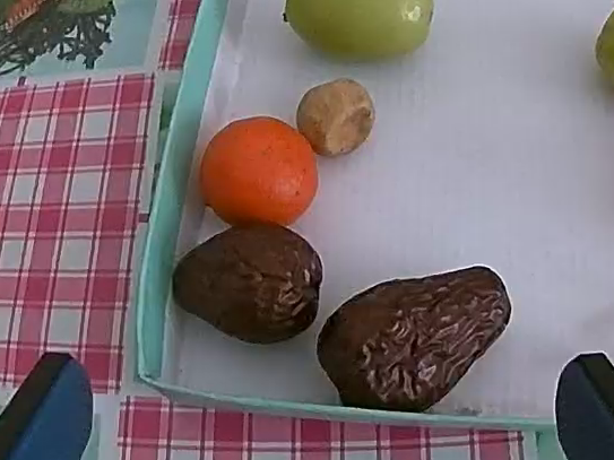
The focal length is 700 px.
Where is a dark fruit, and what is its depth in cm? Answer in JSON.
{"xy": [400, 341], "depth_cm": 17.4}
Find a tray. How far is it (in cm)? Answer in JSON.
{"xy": [501, 153], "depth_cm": 23.1}
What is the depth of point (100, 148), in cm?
25.2
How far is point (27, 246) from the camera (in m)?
0.23
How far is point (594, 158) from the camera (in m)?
0.23
